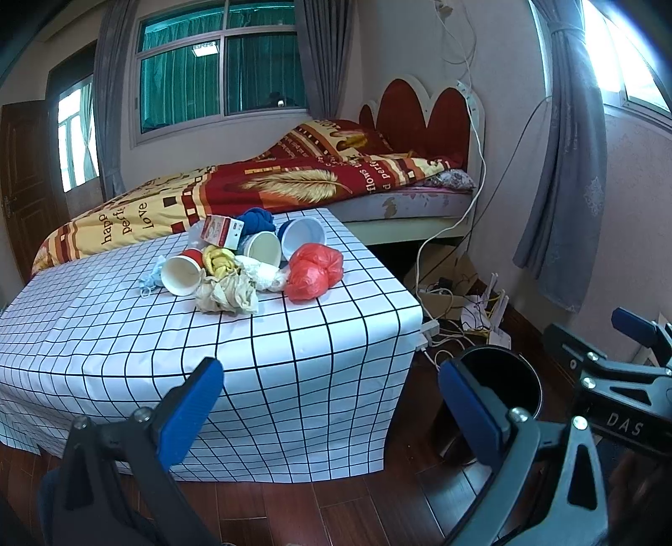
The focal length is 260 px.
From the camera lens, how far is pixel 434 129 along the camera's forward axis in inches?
41.27

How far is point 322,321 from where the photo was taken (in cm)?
31.2

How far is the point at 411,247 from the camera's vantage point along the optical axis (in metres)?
1.193

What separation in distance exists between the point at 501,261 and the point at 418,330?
873mm

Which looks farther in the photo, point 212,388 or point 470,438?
point 212,388

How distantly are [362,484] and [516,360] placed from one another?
46.8 centimetres

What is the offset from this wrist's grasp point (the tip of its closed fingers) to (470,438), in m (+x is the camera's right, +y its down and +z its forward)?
(0.057, 0.026, -0.053)

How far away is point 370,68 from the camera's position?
1.542 meters

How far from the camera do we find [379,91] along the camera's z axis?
1529 millimetres

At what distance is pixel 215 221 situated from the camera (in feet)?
1.358

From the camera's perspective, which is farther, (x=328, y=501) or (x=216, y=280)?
(x=328, y=501)

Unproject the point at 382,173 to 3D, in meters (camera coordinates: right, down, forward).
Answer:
(0.190, -0.397, 0.825)

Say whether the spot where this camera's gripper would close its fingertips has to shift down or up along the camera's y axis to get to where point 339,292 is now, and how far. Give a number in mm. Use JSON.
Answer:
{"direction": "up", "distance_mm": 25}

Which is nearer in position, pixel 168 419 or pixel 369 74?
pixel 168 419

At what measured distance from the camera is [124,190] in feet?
5.275

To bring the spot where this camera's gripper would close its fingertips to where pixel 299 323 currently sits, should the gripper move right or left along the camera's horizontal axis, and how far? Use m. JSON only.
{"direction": "left", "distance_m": 0.036}

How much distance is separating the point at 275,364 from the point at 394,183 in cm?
77.1

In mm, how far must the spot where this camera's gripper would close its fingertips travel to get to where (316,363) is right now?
179

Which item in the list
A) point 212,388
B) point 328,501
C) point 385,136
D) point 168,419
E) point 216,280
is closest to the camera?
point 168,419

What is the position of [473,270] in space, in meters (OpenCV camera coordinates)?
(0.582, -0.063, 0.916)

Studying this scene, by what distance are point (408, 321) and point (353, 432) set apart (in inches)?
10.91

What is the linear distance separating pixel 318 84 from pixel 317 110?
24.3 centimetres

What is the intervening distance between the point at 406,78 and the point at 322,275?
5.116 feet

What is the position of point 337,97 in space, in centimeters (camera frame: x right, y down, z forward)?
(7.9, -163.1, 177.9)

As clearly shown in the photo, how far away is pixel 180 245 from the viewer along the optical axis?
1.889 ft

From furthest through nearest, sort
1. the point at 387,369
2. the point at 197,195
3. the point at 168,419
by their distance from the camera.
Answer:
the point at 197,195 > the point at 387,369 > the point at 168,419

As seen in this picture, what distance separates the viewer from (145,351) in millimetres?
266
